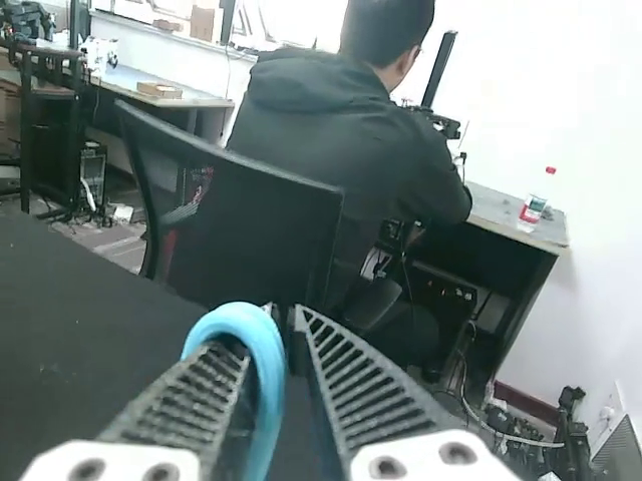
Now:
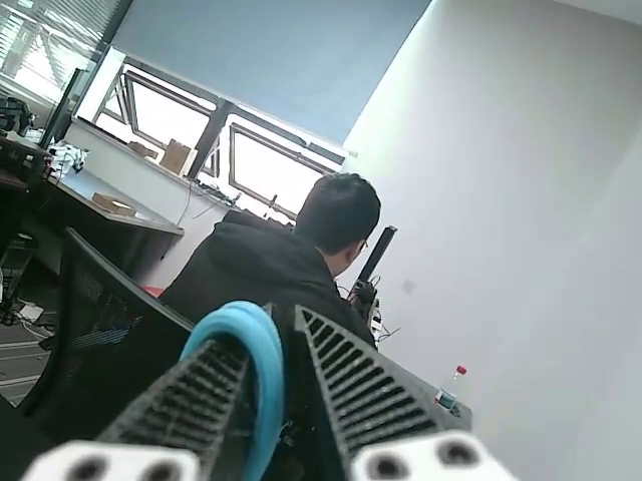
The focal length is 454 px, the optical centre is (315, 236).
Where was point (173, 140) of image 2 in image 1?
[195, 6]
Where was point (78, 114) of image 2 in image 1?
[94, 6]
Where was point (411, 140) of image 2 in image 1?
out of view
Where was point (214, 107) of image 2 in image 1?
out of view
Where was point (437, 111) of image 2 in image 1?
out of view
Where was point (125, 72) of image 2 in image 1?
out of view
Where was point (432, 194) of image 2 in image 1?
out of view
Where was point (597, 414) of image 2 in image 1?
out of view
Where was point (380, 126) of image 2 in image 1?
out of view
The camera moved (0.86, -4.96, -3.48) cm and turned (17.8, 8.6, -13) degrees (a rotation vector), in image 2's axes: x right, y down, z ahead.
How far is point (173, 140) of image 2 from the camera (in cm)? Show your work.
In image 1: (195, 6)
Lens distortion: small
Without the rotation = (195, 6) rotated by (-17.8, -8.6, 13) degrees = (173, 131)
Parallax in y = 131 - 140 = -9 px, too small to triangulate
Estimated depth ≈ 274.2 cm
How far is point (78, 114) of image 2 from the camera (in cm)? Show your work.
In image 1: (94, 6)
Lens distortion: small
Without the rotation = (94, 6) rotated by (-17.8, -8.6, 13) degrees = (77, 105)
Parallax in y = 105 - 114 = -9 px, too small to triangulate
Estimated depth ≈ 292.6 cm
